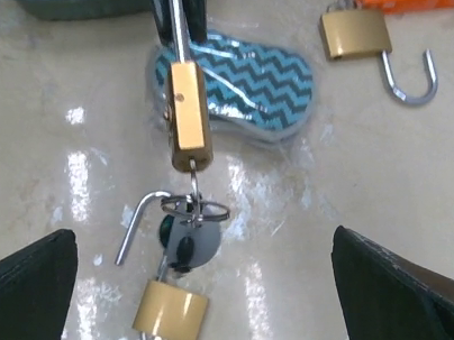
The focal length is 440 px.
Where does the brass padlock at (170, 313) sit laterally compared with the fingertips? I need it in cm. 3.1 centimeters to the left
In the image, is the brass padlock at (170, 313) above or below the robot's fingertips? below
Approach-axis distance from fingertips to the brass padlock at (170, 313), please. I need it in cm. approximately 7.6 centimeters
